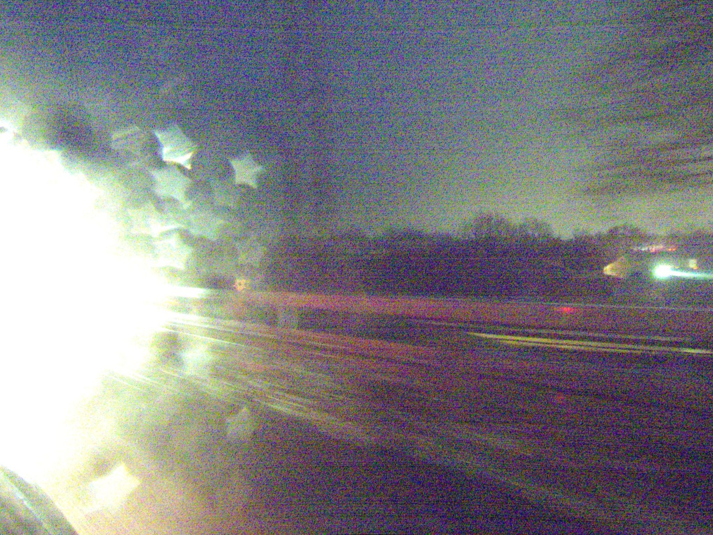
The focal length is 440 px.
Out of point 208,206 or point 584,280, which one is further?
point 584,280

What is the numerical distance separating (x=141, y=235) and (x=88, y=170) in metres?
6.12

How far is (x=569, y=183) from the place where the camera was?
9395mm

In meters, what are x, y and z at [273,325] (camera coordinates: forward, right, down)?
(18.94, -3.47, 2.37)

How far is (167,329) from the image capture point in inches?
307

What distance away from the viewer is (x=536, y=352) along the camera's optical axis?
17.4 meters

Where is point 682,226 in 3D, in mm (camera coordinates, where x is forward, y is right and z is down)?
(6430, 4889, -591)

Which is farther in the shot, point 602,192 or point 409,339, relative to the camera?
point 409,339

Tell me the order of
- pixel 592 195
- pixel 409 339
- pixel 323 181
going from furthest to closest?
pixel 323 181 → pixel 409 339 → pixel 592 195

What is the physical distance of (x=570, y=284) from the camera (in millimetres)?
68752

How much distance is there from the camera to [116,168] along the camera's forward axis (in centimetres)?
3217

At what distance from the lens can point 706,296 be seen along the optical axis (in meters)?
2.74

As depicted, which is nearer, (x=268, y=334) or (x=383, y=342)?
(x=383, y=342)

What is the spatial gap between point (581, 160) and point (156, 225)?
31319mm

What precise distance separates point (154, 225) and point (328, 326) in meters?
21.1

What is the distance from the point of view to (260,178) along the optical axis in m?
2.81

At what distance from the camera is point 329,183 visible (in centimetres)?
1969

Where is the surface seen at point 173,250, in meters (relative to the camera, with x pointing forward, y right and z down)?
(33.94, -13.67, -1.23)

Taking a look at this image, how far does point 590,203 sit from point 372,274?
64.9 meters

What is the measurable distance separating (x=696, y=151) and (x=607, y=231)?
9.61 feet

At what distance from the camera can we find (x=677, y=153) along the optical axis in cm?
650

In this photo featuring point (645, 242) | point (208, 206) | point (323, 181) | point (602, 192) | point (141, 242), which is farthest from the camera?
point (141, 242)

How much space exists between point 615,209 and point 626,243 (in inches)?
24.7
